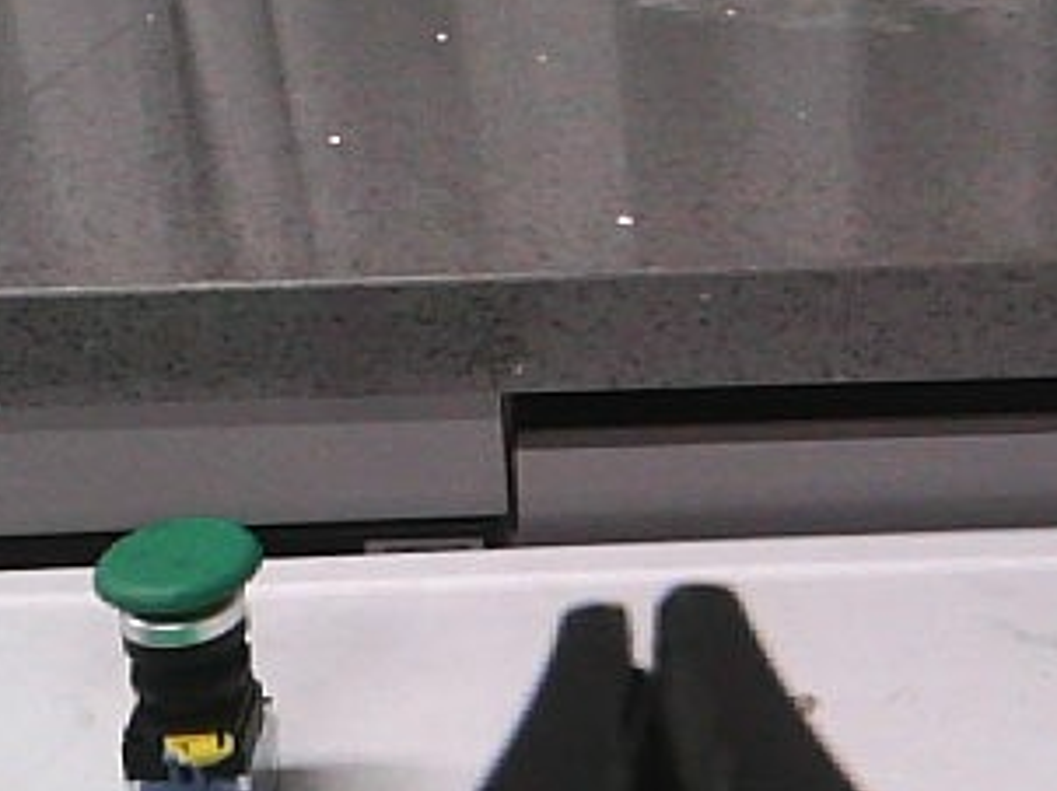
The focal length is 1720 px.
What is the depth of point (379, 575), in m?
0.554
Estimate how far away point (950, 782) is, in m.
0.446
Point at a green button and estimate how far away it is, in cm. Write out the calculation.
Position in the image: (173, 572)
Endpoints: (96, 570), (253, 570)
Span in the image = 253 - 96 = 157 px
Physical span: about 3.8 cm
Distance from the camera = focal length * physical span / span in the image = 1720 * 3.8 / 157 = 41.6 cm
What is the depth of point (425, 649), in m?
0.514
